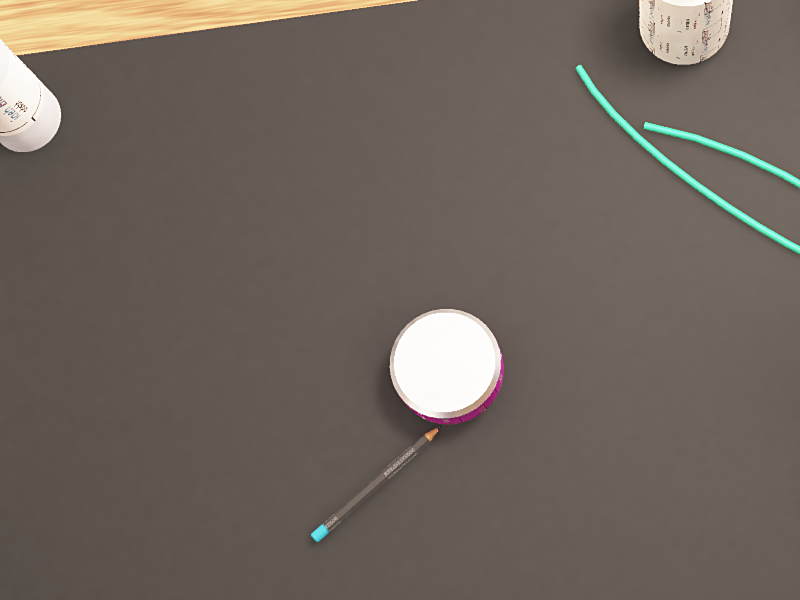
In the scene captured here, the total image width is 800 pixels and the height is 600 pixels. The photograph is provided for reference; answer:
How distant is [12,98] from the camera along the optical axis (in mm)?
1262

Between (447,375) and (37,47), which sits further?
(37,47)

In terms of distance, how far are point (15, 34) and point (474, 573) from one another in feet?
4.867

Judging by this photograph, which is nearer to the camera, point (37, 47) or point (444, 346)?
point (444, 346)

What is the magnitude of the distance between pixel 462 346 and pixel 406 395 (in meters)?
0.056

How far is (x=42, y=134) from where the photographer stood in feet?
4.371

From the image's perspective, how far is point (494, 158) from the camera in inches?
50.66

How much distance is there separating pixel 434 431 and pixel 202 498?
0.189 meters

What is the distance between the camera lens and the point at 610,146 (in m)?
1.275

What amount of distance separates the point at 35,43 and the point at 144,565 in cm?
133.9

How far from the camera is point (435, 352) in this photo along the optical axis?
3.996 ft

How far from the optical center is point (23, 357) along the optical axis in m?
1.303

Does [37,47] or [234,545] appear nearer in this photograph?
[234,545]

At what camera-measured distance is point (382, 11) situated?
1333mm

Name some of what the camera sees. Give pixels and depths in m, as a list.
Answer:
- can (447, 366): 1.214 m

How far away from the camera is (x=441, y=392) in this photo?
1.210m

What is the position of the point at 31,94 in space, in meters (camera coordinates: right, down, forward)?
(-0.296, -0.165, 1.288)

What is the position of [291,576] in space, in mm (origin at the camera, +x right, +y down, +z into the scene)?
(-83, 211, 1227)
